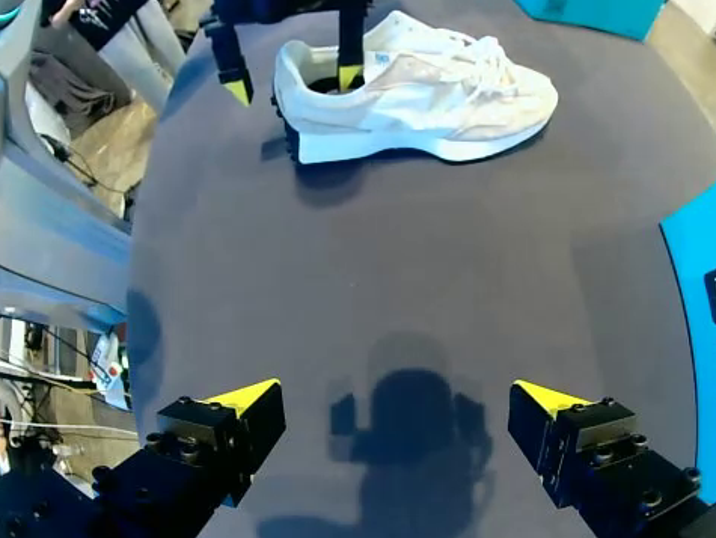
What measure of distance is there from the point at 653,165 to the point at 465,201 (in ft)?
0.933

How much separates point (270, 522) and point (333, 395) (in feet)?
0.514

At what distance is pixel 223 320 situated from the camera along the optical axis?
0.290m

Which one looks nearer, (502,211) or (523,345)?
(523,345)

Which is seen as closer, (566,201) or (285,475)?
(285,475)

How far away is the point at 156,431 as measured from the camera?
0.877 ft

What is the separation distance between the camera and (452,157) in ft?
0.939

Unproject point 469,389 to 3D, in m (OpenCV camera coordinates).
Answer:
(0.090, 0.101, 0.238)

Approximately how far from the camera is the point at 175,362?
0.939ft

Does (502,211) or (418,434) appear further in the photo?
(502,211)

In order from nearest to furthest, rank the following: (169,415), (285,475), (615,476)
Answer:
(615,476), (169,415), (285,475)

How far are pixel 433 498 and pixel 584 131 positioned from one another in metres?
0.428

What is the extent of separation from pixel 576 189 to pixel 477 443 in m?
0.272

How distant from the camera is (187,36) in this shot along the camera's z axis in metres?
1.746

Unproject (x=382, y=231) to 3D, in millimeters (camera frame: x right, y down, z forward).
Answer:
(22, -34, 288)

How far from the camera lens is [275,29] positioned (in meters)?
0.427

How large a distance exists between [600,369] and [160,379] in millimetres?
445

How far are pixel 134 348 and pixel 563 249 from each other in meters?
0.475

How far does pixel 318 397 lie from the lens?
25.6cm

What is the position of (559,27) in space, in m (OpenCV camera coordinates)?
(0.333, -0.429, 0.346)

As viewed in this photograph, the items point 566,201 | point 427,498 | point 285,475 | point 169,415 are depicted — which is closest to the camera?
point 169,415

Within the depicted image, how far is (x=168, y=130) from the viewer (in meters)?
0.391

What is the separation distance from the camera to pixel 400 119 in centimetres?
23.9
